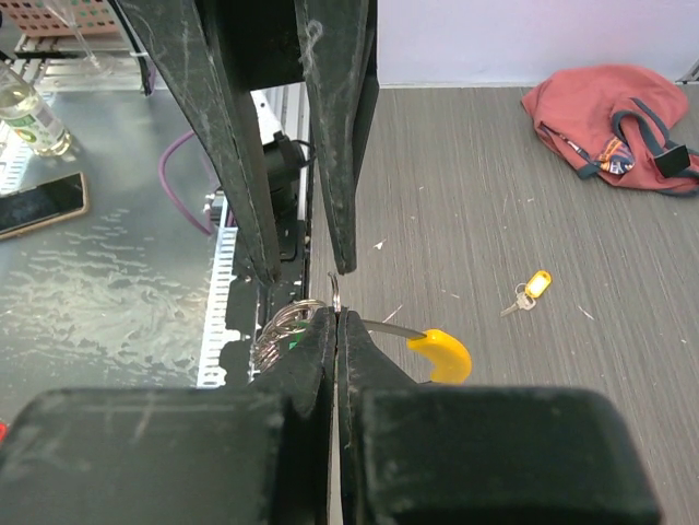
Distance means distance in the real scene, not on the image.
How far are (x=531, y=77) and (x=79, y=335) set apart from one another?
86.4 cm

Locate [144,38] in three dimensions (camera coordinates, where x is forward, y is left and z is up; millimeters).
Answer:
(101, 47, 54)

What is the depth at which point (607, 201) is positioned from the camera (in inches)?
25.29

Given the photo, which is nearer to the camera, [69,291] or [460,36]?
[69,291]

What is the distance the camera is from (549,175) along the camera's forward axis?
66.5cm

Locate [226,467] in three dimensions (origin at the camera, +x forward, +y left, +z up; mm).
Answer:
(31, 8, -15)

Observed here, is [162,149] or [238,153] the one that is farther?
[162,149]

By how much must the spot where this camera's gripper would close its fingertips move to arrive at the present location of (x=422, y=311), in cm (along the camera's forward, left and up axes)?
(42.4, -10.7, -4.1)

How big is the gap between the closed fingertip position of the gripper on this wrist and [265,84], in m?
0.089

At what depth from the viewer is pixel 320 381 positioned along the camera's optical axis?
8.3cm

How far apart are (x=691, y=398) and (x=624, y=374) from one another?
0.078 m

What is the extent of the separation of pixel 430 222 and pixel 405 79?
0.329 meters

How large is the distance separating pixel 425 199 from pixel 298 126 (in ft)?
0.812

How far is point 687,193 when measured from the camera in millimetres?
633

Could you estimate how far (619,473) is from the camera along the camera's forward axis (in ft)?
0.100

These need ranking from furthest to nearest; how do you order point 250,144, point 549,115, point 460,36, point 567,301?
point 460,36, point 549,115, point 567,301, point 250,144

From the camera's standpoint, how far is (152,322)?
22.61 inches

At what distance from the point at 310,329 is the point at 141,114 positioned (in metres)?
0.767

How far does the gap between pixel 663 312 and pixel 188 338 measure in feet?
2.069

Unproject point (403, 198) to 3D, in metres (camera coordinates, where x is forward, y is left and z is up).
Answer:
(0.653, -0.091, 0.105)

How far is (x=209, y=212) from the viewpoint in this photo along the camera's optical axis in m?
0.647

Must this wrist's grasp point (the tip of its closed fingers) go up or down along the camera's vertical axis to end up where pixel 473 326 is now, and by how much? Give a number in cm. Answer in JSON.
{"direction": "down", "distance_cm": 6.0}

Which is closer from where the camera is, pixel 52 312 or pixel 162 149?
pixel 52 312

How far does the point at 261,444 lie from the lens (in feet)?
0.117

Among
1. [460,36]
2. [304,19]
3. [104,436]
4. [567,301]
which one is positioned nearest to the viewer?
[104,436]

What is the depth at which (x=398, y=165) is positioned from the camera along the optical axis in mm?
681

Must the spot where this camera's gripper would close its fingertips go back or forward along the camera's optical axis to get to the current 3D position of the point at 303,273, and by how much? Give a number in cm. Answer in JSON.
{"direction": "forward", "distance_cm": 45.3}
